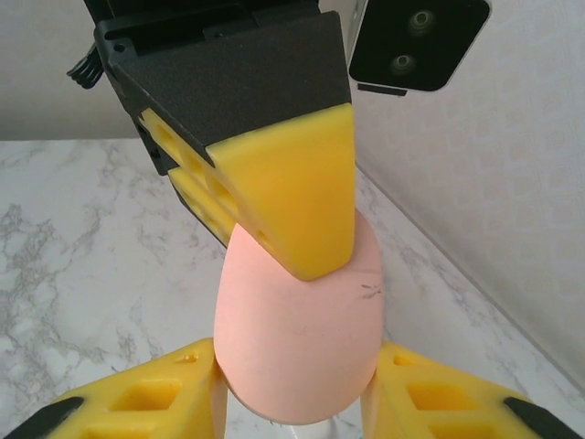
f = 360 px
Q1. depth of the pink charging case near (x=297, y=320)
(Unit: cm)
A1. 8.2 centimetres

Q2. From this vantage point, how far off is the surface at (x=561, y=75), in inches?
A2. 17.3 inches

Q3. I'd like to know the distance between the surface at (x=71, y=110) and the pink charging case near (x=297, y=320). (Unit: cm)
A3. 69.8 centimetres

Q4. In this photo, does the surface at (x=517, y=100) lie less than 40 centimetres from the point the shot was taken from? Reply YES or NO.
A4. NO

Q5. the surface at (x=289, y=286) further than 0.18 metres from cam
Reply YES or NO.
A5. NO

